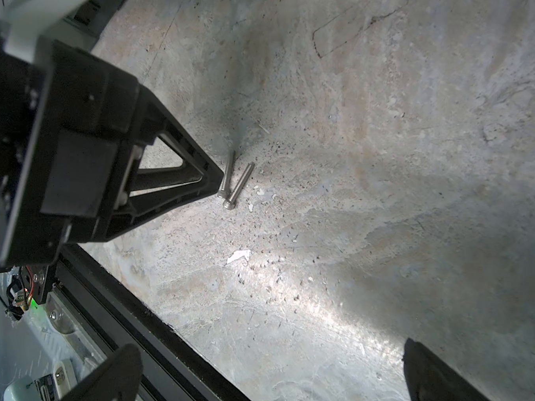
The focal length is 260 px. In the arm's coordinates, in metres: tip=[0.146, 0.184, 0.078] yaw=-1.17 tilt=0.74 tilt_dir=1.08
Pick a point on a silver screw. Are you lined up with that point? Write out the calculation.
Silver screw: pixel (231, 199)
Where the gripper would land if it went straight down: (329, 307)
Gap right in the image ~ -0.072 m
Gap up in the image ~ 0.065 m
Image right, in the arm's axes = (cos(yaw), sin(yaw)) = (cos(-1.17), sin(-1.17)) = (0.390, -0.921)
Image up, in the arm's axes = (-sin(yaw), cos(yaw)) = (0.921, 0.390)
Move = gap right * image right + gap up * image up = -0.072 * (0.390, -0.921) + 0.065 * (0.921, 0.390) = (0.032, 0.092) m
Target = tip + move = (0.146, 0.184) + (0.032, 0.092) = (0.178, 0.276) m
Length of the move = sqrt(0.032**2 + 0.092**2) = 0.097 m
Lined up (within 0.02 m)? 0.097 >= 0.02, so no
